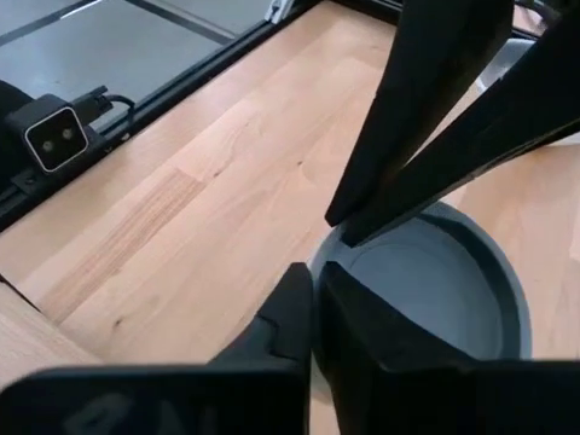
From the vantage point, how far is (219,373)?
0.111 ft

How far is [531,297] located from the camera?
11.71 inches

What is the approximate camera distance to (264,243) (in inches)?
12.00

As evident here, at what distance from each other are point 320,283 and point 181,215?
0.24 meters

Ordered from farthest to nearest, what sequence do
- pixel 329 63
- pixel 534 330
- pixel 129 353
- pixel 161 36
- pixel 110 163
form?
1. pixel 161 36
2. pixel 329 63
3. pixel 110 163
4. pixel 534 330
5. pixel 129 353

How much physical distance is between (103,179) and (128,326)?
5.37 inches

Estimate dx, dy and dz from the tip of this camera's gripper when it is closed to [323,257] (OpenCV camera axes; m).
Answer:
(0.001, -0.007, -0.004)

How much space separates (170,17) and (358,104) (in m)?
1.87

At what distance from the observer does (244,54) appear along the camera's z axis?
18.08 inches

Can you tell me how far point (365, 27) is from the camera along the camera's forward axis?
1.691ft

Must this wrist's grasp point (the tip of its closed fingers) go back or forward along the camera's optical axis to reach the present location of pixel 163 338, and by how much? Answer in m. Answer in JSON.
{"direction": "forward", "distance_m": 0.145}

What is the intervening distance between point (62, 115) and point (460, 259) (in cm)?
30.0

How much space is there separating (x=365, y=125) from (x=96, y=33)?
6.914 ft

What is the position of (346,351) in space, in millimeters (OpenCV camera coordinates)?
(11, 26, 78)

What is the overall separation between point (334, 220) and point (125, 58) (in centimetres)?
189.3

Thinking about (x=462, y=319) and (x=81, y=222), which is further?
(x=81, y=222)

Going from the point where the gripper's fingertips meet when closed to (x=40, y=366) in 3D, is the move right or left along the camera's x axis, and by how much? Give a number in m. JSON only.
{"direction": "left", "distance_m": 0.136}

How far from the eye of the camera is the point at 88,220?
30.2cm

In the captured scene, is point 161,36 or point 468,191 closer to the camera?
point 468,191

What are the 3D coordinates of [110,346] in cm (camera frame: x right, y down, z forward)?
(-11.5, 8.2, 24.8)

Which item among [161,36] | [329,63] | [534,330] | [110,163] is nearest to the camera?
[534,330]

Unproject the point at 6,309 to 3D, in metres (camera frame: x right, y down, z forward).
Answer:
(-0.157, 0.051, 0.211)

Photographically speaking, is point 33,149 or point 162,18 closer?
point 33,149

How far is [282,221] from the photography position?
31.8cm

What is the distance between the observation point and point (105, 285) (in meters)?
0.27

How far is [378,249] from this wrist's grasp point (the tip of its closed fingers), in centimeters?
2.4

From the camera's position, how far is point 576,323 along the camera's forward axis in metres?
0.29
